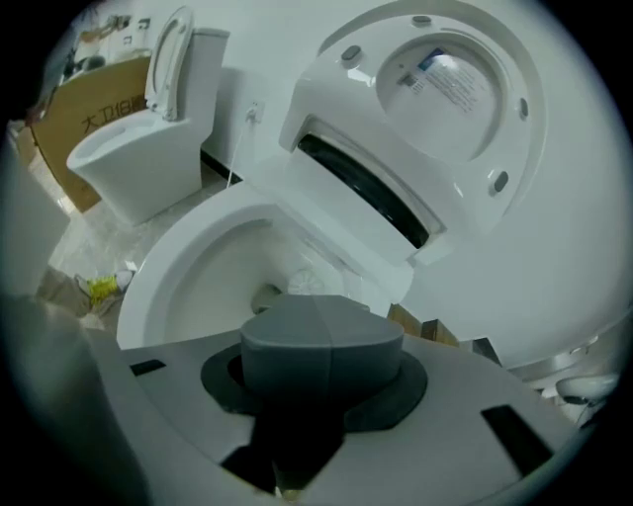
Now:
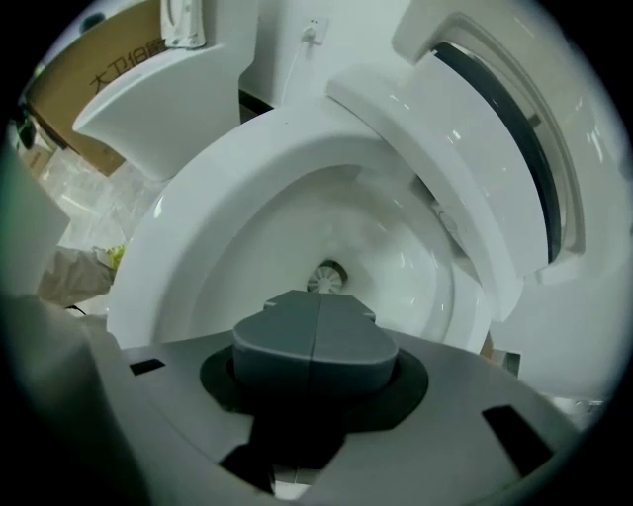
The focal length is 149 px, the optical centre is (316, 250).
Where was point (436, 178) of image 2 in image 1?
[305, 221]
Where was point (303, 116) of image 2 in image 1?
[233, 199]
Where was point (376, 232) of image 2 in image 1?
[296, 260]
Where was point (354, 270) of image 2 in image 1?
[288, 290]
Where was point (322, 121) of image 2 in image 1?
[243, 201]
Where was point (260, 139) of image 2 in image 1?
[211, 215]
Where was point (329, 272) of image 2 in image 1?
[271, 294]
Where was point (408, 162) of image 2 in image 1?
[291, 215]
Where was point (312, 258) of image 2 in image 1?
[255, 284]
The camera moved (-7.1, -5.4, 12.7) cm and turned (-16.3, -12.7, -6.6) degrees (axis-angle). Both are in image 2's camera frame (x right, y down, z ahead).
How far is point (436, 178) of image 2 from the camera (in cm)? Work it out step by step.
Same point in image 1: (305, 221)
Lens distortion: too large to triangulate
Depth ≈ 11.7 cm
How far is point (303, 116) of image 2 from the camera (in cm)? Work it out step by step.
Same point in image 1: (233, 199)
Lens distortion: too large to triangulate
Depth ≈ 10.9 cm
